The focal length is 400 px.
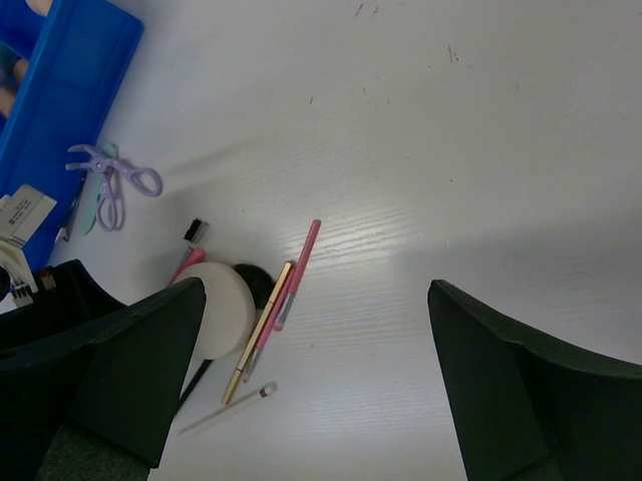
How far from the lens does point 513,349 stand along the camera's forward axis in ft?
0.266

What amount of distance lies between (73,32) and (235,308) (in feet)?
0.926

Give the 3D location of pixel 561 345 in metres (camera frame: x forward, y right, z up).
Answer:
(0.083, 0.050, -0.023)

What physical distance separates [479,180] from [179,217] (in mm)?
277

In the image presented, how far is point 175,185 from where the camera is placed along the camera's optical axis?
0.387 metres

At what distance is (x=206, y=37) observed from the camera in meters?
0.370

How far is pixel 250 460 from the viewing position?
365 millimetres

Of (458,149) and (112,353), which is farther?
(458,149)

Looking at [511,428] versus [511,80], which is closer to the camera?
[511,428]

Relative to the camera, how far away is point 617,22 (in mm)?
258

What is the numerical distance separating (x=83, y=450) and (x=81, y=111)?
1.332 ft

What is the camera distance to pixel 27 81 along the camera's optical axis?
0.337 metres

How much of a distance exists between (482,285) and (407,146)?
119mm

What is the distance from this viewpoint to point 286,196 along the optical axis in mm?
345

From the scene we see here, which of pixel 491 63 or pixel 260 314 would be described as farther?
pixel 260 314

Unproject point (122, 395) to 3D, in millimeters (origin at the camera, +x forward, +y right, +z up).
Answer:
(94, -50, -38)

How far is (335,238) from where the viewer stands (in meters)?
0.330

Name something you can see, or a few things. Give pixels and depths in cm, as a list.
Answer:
- white pencil [229,410]: 37.2 cm
